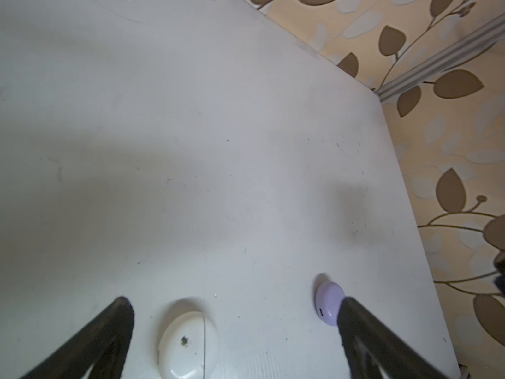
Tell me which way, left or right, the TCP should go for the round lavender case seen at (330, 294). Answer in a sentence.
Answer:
The round lavender case seen at (330, 294) is positioned to the gripper's right.
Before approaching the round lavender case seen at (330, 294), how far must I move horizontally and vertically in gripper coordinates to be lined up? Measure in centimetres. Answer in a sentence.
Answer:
In the gripper's own frame, pointing the fingers straight at the round lavender case seen at (330, 294) calls for a shift of 12.4 cm to the right and 14.9 cm down.
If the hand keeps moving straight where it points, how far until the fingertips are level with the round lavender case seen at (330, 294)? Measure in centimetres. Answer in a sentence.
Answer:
The axial distance from the jaws to the round lavender case seen at (330, 294) is 12.5 cm.
